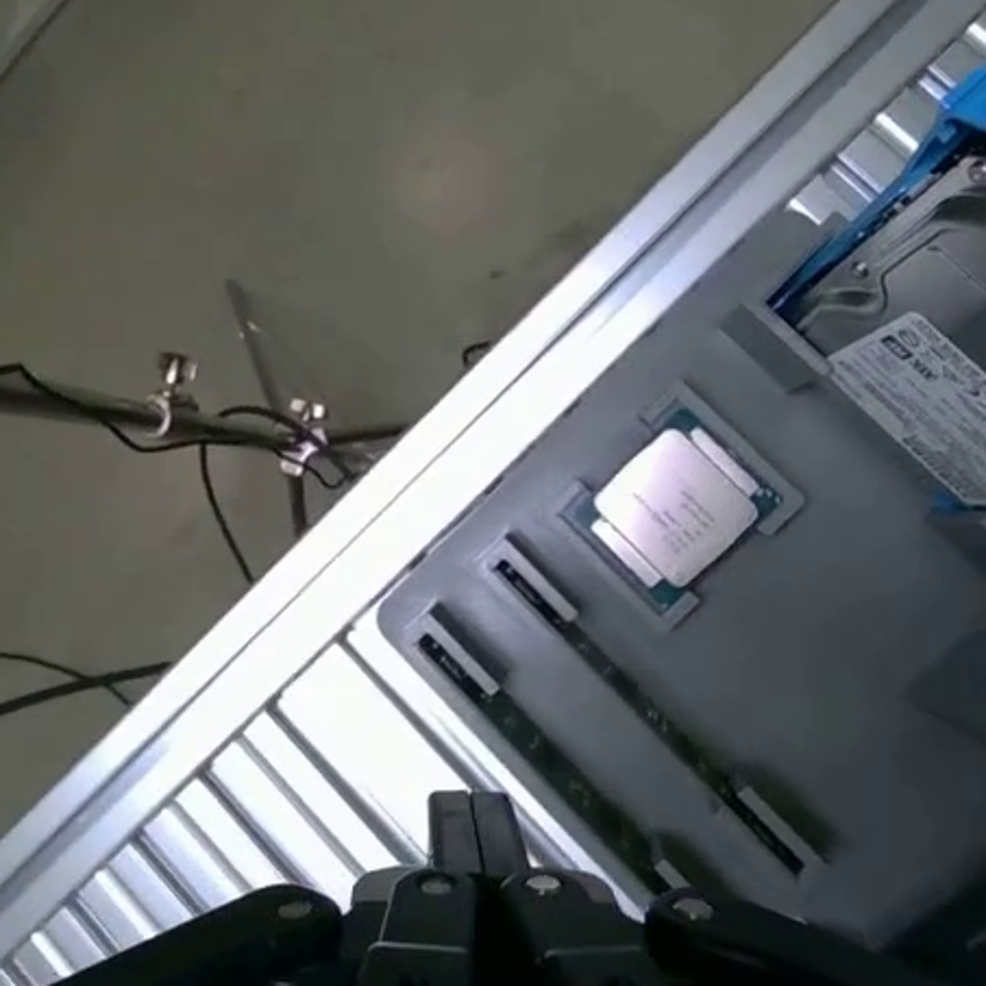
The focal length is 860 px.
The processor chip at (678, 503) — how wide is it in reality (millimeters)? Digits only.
48
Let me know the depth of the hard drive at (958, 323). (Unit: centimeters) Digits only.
18.2
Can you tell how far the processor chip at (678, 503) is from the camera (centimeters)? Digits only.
28.1
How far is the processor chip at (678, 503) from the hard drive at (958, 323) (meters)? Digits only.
0.111
